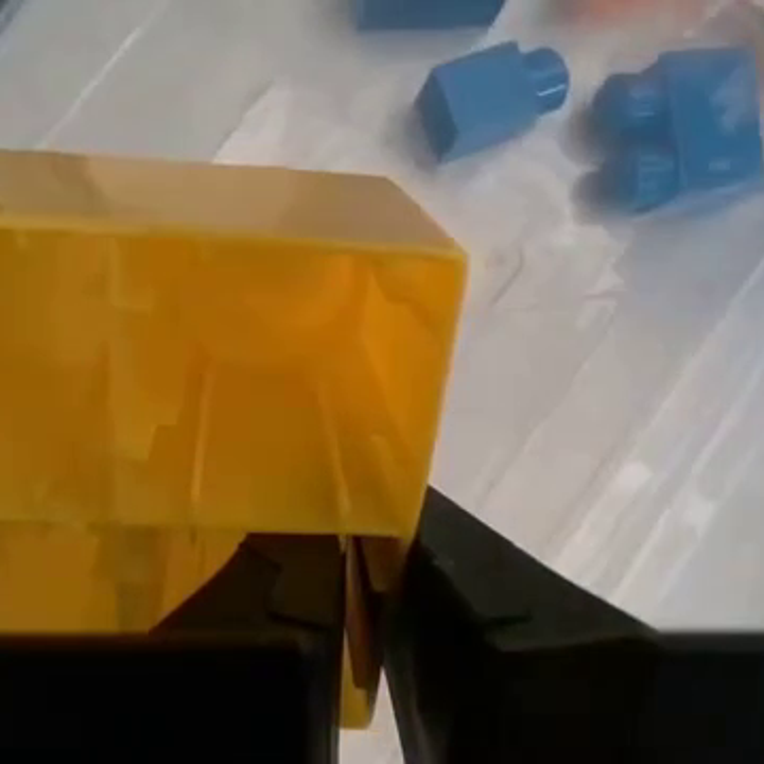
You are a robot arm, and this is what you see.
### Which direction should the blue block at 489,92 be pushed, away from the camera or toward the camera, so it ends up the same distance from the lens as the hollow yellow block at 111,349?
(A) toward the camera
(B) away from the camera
(A) toward the camera

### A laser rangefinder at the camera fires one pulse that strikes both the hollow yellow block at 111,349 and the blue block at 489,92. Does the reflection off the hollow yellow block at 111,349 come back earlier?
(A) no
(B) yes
(B) yes

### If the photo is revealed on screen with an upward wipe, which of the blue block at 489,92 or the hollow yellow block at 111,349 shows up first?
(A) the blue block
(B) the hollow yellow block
(B) the hollow yellow block

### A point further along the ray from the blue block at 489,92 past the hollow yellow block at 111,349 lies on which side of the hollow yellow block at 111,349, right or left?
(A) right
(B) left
(B) left

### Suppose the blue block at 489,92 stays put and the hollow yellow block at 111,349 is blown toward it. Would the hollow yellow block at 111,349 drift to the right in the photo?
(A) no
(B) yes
(B) yes

